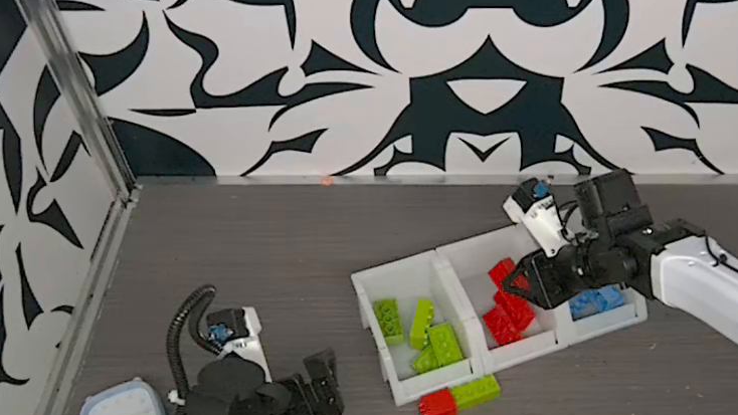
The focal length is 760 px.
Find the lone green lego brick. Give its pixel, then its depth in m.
(387, 309), 1.044 m
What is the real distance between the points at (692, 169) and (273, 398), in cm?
87.5
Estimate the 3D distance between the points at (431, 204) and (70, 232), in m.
0.557
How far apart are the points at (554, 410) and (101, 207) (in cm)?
81.7
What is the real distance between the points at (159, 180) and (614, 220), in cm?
82.2
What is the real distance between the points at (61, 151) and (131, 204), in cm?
15.1
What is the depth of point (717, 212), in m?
1.288
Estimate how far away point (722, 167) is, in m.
1.291
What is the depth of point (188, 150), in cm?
124.4
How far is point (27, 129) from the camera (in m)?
1.037
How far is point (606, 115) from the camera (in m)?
1.203
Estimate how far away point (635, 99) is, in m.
1.189
